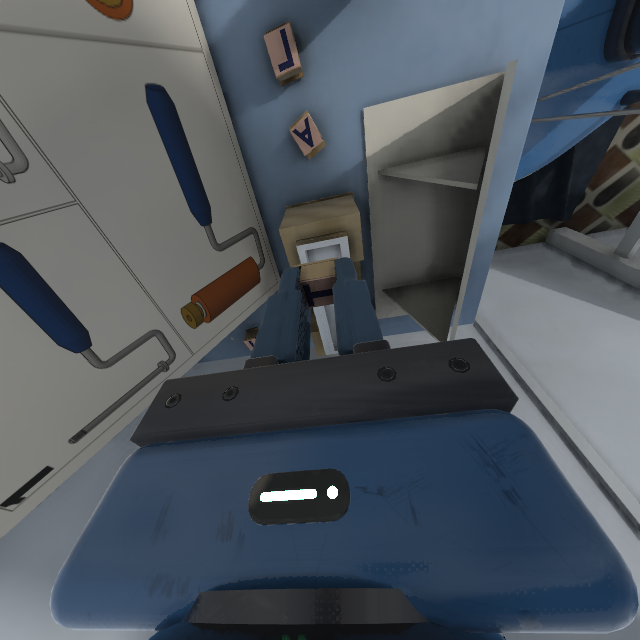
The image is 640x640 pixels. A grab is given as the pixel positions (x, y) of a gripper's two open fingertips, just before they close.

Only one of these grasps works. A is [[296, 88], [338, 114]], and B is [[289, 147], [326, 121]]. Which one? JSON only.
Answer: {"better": "B", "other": "slips"}

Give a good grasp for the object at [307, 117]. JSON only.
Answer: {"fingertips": [[289, 151], [327, 118]]}

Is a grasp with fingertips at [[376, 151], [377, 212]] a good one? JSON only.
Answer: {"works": false, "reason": "misses"}

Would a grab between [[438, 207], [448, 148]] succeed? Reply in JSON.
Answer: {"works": true}

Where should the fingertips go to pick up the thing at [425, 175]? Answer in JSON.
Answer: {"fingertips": [[441, 213], [474, 131]]}

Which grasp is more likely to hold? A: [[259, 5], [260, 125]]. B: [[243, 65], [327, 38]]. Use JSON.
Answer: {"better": "B", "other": "slips"}

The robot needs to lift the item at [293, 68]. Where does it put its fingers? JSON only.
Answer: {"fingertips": [[261, 72], [312, 47]]}

